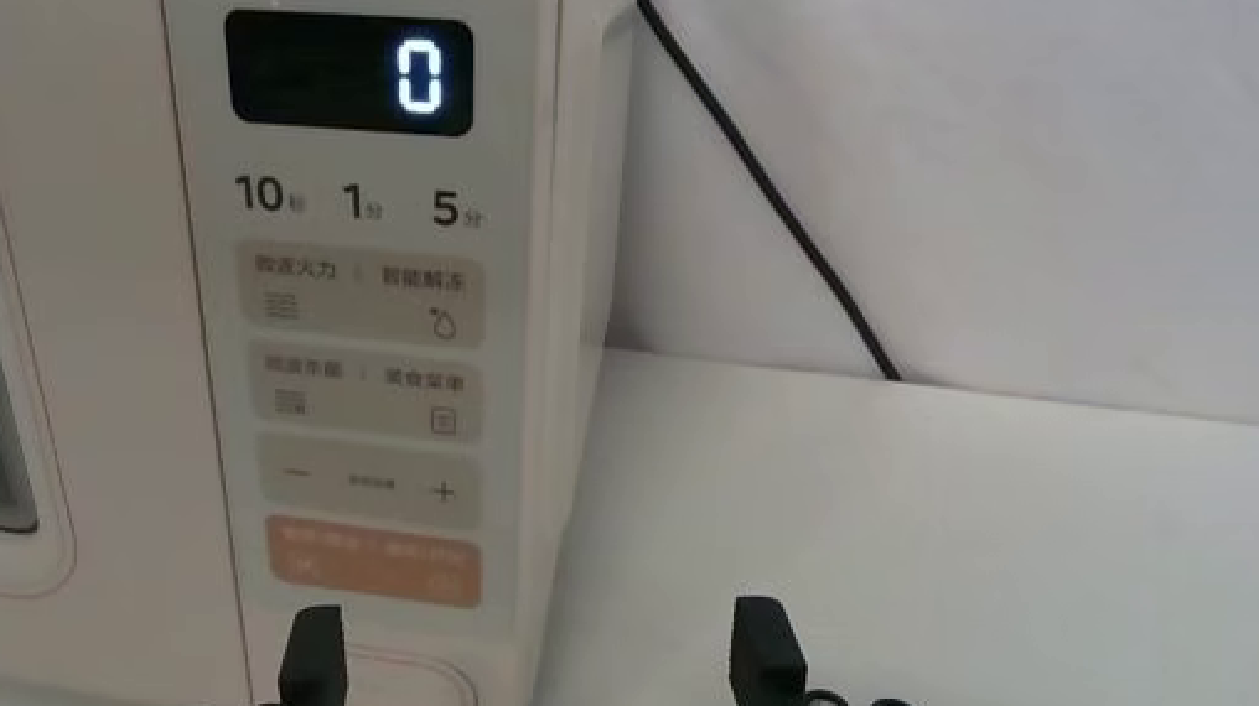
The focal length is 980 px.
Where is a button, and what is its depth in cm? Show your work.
Position in the image: (308, 474)
Endpoints: (260, 467), (479, 495)
Size in pixels = sqrt((479 - 260)**2 + (495 - 467)**2) = 221 px
Real size ~ 5.7 cm
Depth = focal length * real size / size in pixels = 980 * 5.7 / 221 = 25.3 cm
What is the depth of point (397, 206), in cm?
21.3
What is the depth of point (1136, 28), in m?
0.41
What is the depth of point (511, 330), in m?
0.22
